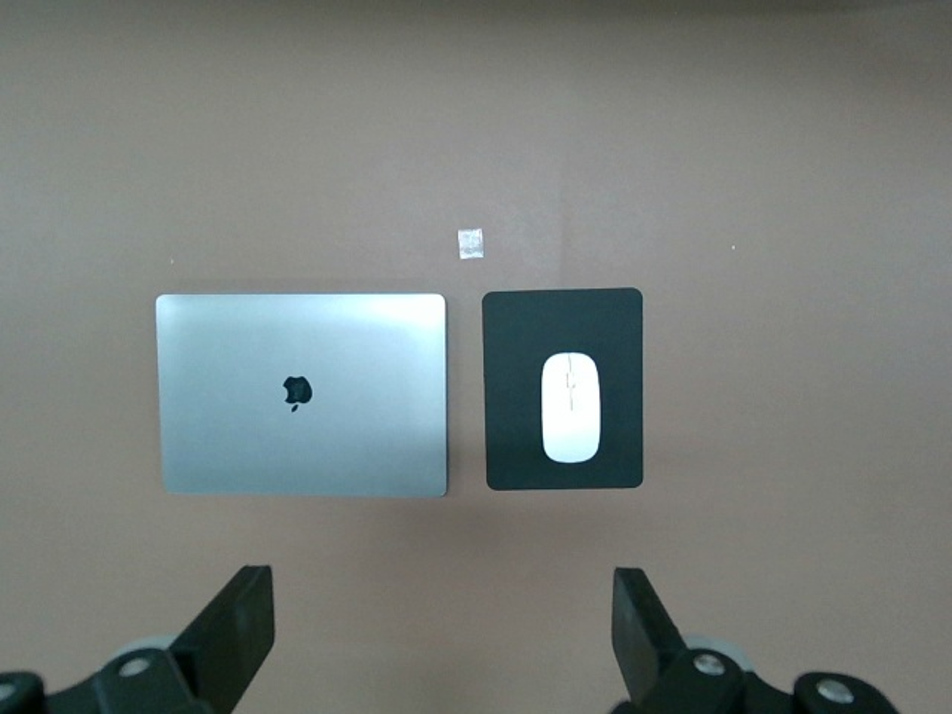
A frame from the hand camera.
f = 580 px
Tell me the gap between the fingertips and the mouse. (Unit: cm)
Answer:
Approx. 44.5 centimeters.
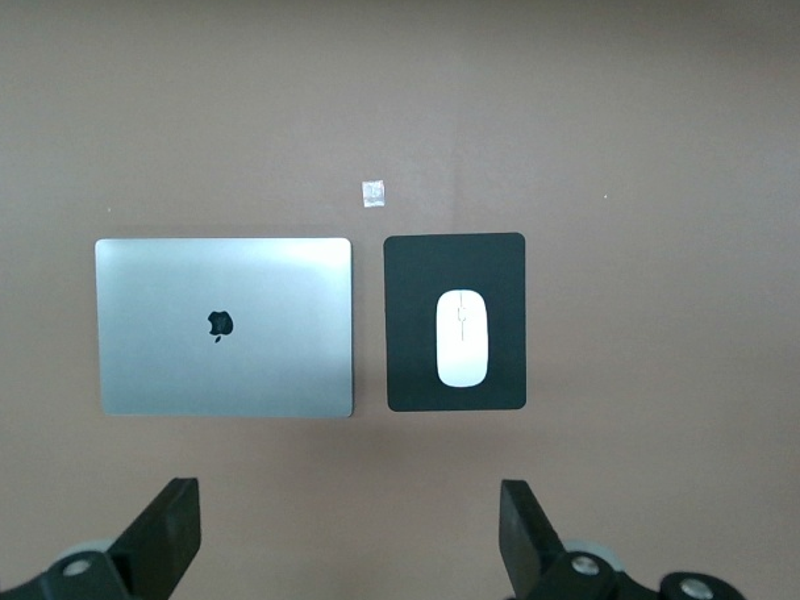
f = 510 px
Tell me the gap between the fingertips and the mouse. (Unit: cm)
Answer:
Approx. 44.6 centimeters.
